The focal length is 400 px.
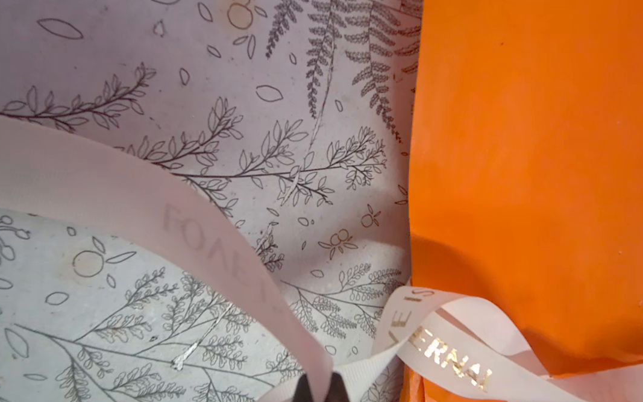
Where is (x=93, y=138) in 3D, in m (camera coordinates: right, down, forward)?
(-0.073, -0.019, 0.128)

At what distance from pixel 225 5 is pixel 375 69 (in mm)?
64

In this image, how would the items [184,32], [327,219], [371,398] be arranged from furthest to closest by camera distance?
[371,398] > [327,219] > [184,32]

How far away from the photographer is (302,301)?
178 millimetres

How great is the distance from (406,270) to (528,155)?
0.074 m

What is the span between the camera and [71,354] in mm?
143

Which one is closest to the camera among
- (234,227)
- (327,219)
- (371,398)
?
(234,227)

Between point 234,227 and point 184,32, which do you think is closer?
point 184,32

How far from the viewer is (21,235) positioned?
0.127 m

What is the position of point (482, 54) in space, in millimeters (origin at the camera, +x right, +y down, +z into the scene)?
(60, -52, 147)

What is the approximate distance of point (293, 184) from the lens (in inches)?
6.36

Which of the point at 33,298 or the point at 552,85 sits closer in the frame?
the point at 33,298

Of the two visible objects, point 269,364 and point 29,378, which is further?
point 269,364

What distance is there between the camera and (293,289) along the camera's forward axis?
0.174 m

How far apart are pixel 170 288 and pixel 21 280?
4.5cm

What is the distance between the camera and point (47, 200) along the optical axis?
0.409ft

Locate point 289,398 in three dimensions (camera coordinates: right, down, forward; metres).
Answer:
(-0.013, 0.076, 0.177)

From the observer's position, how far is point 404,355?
17.2cm

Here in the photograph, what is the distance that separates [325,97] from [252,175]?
0.040m

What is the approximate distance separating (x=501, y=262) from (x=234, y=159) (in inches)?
5.15

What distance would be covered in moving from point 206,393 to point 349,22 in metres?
0.149

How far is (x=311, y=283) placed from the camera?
0.177 m

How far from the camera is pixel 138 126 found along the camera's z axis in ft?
0.434
